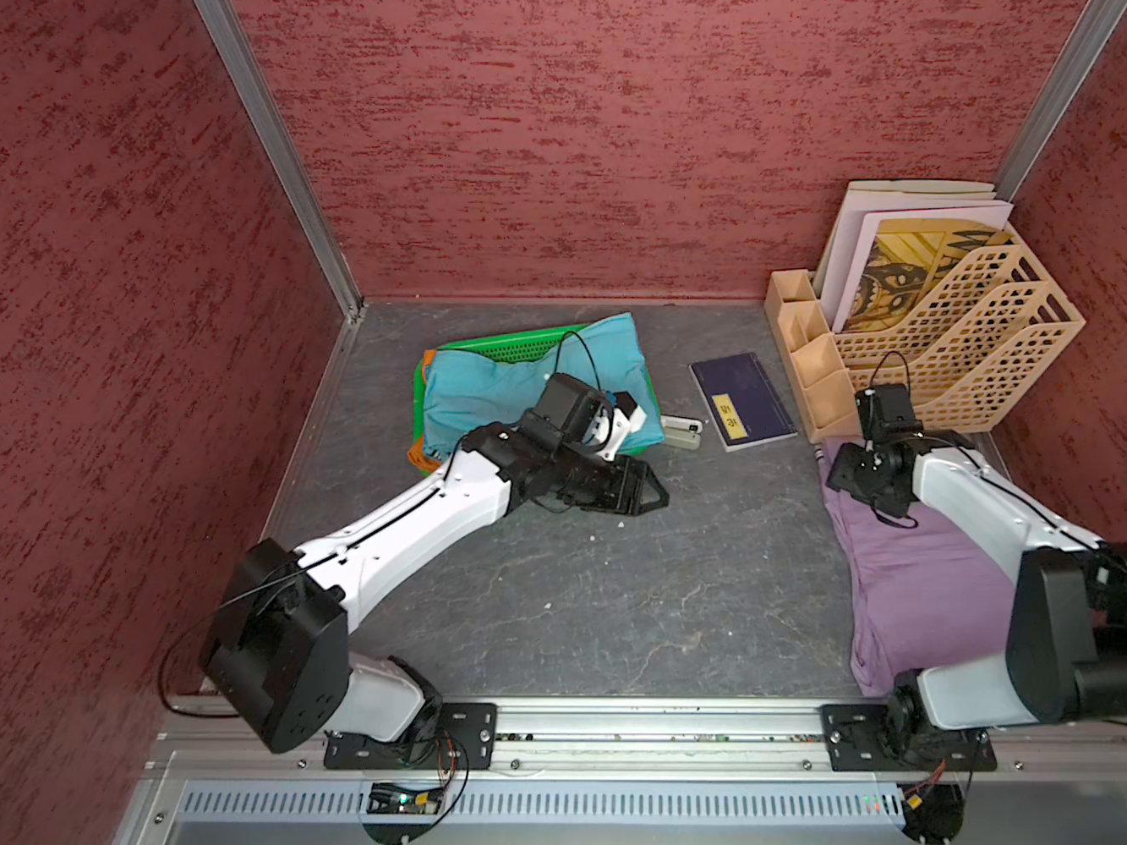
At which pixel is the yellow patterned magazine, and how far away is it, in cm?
(905, 260), 99.5 cm
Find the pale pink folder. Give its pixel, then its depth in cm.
(869, 204), 99.4 cm
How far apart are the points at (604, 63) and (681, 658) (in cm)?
84.0
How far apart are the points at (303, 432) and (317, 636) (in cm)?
78.1
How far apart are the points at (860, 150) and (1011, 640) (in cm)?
77.1
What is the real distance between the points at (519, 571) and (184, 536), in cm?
43.9
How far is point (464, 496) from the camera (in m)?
0.535
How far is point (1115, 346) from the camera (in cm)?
83.0
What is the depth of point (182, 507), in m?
0.790
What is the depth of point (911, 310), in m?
1.041
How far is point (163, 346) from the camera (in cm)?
75.3
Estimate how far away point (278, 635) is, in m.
0.457
